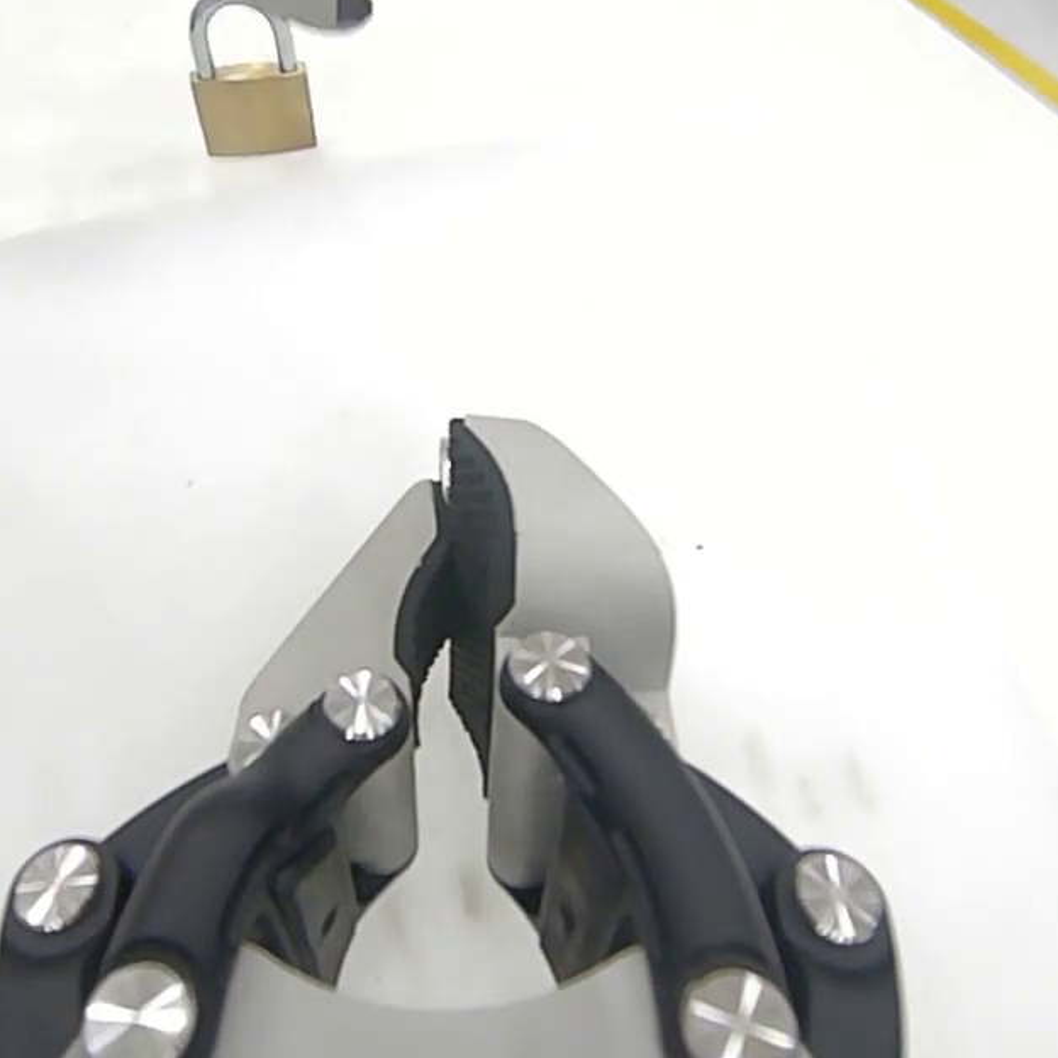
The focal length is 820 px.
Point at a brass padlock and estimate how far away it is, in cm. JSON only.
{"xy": [250, 107], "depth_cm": 31.4}
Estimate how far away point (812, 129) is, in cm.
34.7
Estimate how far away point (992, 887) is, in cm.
17.2
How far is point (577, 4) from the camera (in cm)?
41.2
